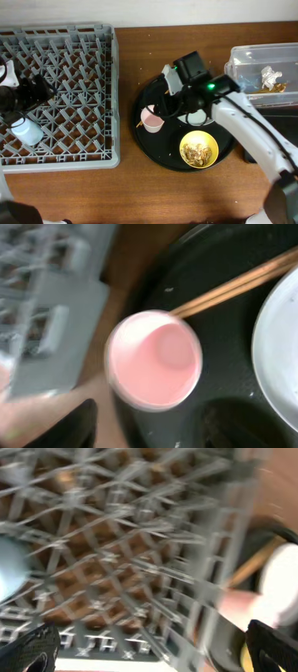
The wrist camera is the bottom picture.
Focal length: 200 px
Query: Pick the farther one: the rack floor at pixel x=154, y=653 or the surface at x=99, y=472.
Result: the rack floor at pixel x=154, y=653
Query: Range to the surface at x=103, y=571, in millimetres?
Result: 298 millimetres
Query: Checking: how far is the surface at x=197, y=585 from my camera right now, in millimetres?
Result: 315 millimetres
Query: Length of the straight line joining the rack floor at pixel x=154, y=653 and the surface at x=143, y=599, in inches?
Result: 3.8 inches
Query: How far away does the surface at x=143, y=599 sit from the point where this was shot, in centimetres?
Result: 33.3 centimetres
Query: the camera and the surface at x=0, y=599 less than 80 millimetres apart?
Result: no
